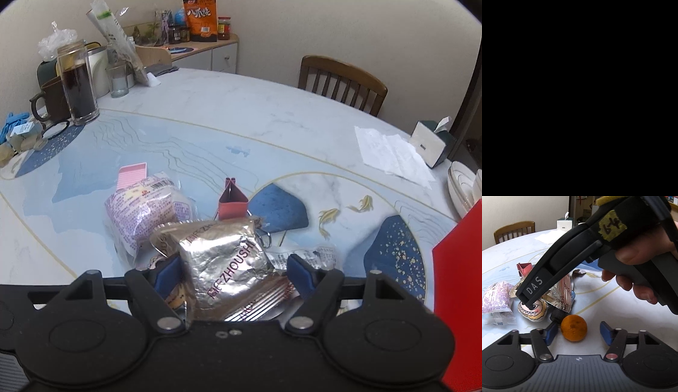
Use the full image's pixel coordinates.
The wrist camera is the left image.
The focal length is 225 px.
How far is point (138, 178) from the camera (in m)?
0.262
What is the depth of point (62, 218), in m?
0.216
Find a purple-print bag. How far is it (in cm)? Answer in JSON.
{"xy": [142, 208], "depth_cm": 17.8}
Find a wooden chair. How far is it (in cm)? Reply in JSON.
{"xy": [339, 81], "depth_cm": 92.6}
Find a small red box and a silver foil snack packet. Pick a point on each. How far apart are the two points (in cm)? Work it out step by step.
Small red box: pixel (232, 202), depth ≈ 18.6 cm
Silver foil snack packet: pixel (228, 266), depth ≈ 13.5 cm
Offset across the image ≈ 4.0 cm
Depth offset = 18.6 − 13.5 = 5.1 cm
Distance = √(offset across the image² + depth offset²) = √(4.0² + 5.1²) = 6.5 cm
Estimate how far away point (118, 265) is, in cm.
18.9
